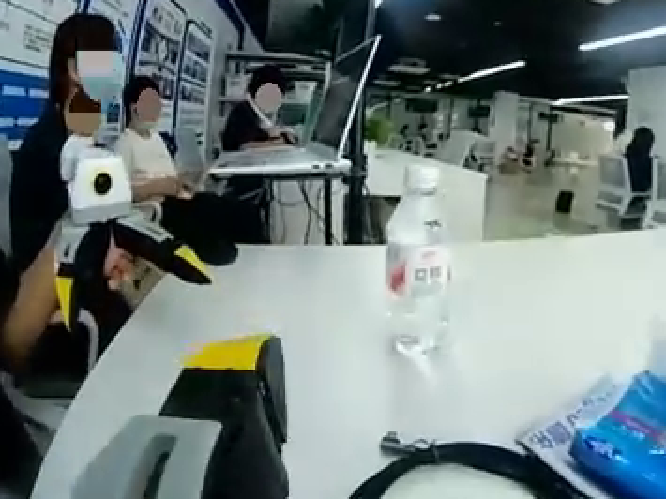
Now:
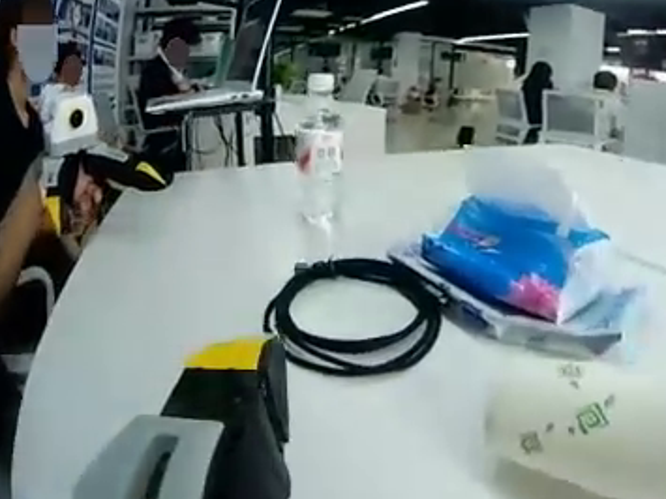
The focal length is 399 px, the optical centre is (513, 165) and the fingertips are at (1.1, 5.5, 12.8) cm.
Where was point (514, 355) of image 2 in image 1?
out of view
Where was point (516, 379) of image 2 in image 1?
out of view
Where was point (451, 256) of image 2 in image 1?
[618, 467]
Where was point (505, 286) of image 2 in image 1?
out of view
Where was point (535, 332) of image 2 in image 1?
out of view
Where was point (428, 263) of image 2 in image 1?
[582, 468]
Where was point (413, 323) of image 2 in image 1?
out of view
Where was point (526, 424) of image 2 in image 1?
out of view
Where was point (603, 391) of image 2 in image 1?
out of view
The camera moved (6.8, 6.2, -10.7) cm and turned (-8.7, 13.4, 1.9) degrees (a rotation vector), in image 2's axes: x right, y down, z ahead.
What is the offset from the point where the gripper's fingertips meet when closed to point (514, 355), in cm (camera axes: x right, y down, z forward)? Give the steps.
Same point in image 1: out of view, so can't triangulate
Depth ~ 25.1 cm
Right of the camera ~ 0.1 cm
Down from the camera ~ 13.0 cm
Offset = (right, down, depth) - fingertips = (0.1, 13.0, 25.1) - (1.1, 5.5, 12.8) = (-1.0, 7.5, 12.3) cm
Between the fingers? no
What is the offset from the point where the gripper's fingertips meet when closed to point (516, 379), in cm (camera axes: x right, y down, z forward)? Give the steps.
Same point in image 1: out of view, so can't triangulate
Depth ~ 14.8 cm
Right of the camera ~ 0.1 cm
Down from the camera ~ 8.9 cm
Offset = (right, down, depth) - fingertips = (0.1, 8.9, 14.8) - (1.1, 5.5, 12.8) = (-1.0, 3.4, 2.0) cm
Between the fingers? no
